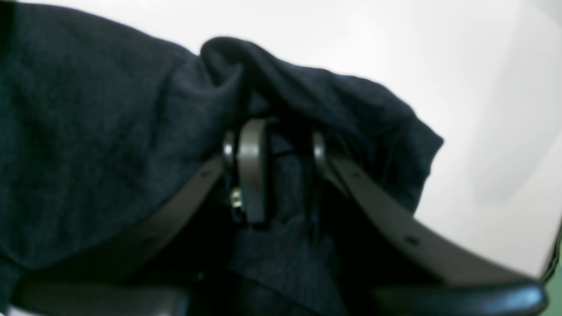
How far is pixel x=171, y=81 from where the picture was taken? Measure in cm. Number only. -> 10.8
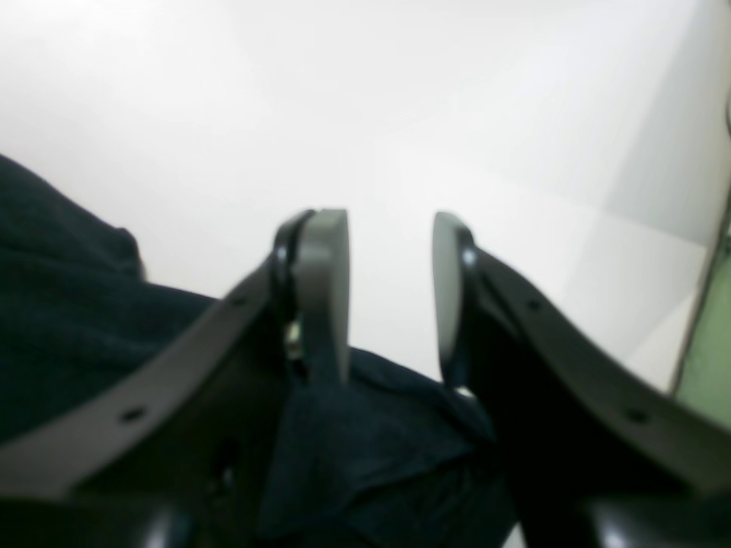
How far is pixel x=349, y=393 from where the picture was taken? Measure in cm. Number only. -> 21.2
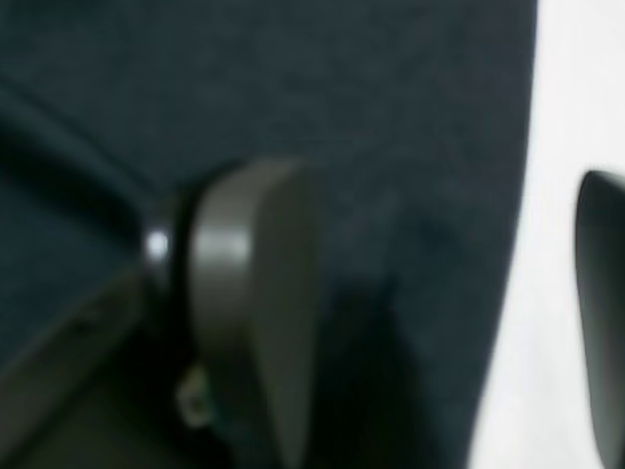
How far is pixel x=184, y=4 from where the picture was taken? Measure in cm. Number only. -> 16.0
